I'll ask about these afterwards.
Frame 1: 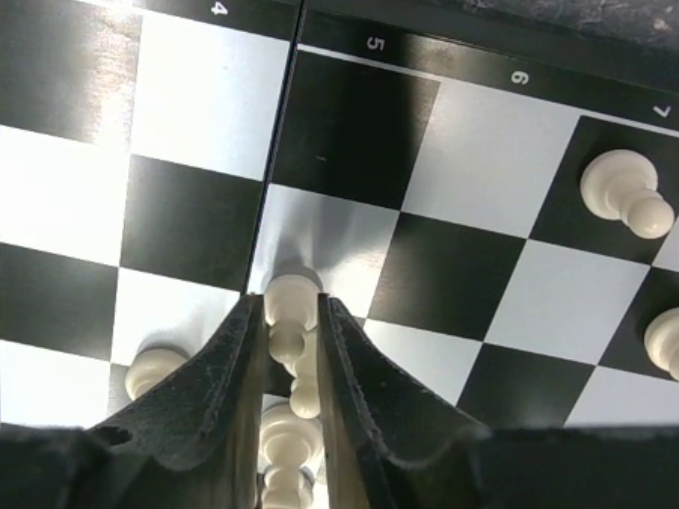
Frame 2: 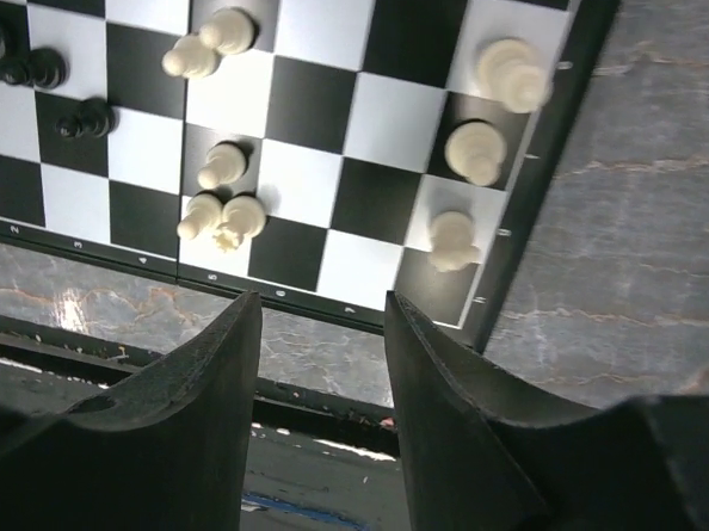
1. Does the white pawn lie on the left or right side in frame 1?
right
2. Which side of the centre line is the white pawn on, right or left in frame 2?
left
